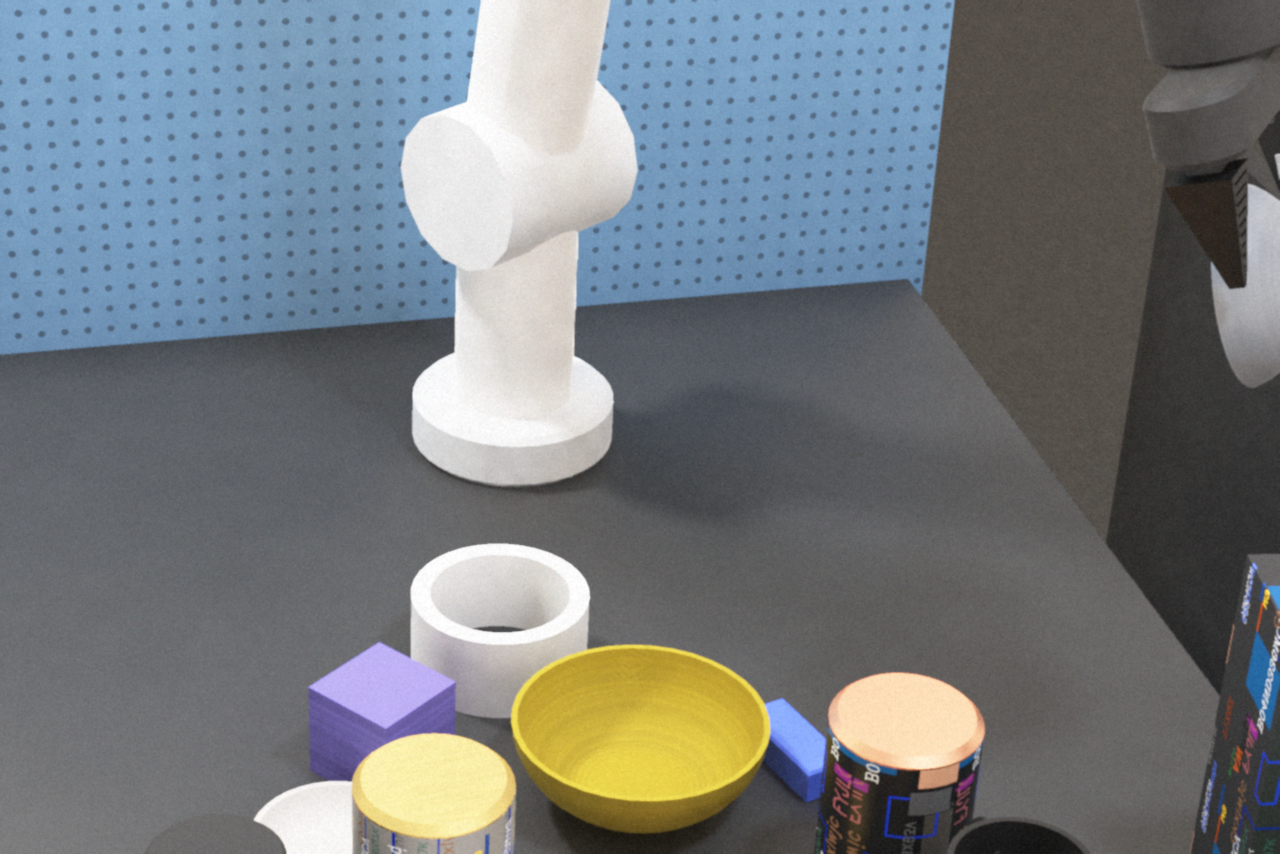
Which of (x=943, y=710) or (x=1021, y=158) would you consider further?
(x=1021, y=158)

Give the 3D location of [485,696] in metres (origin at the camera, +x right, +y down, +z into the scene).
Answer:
(-0.082, 0.143, 1.441)

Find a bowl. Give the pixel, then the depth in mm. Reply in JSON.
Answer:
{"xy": [640, 736], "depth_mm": 1429}

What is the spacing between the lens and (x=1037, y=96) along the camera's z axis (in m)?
4.41

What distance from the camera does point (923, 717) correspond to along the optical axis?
4.202ft

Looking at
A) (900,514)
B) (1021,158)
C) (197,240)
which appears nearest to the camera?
(900,514)

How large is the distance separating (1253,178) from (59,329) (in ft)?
2.62

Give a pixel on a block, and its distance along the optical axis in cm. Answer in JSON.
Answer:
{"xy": [374, 709], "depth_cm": 136.1}

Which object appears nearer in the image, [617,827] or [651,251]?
[617,827]

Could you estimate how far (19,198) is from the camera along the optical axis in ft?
5.60

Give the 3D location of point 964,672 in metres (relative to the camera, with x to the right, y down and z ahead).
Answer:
(0.180, 0.136, 1.504)

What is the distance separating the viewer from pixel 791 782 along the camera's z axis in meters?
1.40

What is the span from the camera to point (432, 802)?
3.964ft

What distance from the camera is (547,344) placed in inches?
64.25

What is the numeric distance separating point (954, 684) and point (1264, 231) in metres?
0.37

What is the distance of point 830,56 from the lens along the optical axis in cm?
180.8

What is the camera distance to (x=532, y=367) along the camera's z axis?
163.4 centimetres

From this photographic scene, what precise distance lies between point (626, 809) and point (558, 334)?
39.6 centimetres

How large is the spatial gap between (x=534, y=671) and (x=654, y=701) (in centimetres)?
6.6
